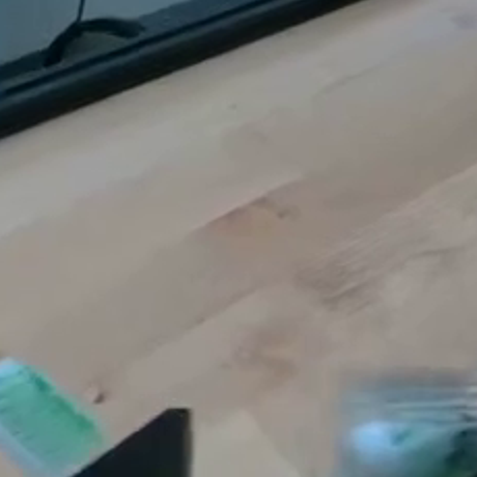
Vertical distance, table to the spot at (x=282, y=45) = 0.000 m.
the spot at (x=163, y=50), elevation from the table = 0.015 m.
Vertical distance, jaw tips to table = 0.169 m.
